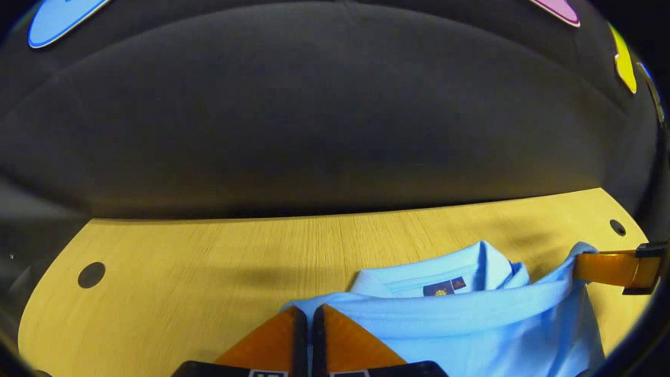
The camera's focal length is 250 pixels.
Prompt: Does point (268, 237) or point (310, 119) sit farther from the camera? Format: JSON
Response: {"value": "point (268, 237)"}

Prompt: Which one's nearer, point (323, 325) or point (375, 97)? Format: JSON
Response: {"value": "point (323, 325)"}

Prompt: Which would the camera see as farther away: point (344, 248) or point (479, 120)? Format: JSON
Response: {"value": "point (344, 248)"}

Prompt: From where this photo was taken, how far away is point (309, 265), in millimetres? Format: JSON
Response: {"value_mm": 231}

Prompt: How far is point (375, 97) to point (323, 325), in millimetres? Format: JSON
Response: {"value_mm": 185}

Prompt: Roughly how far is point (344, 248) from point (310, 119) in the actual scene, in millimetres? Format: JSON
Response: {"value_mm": 152}

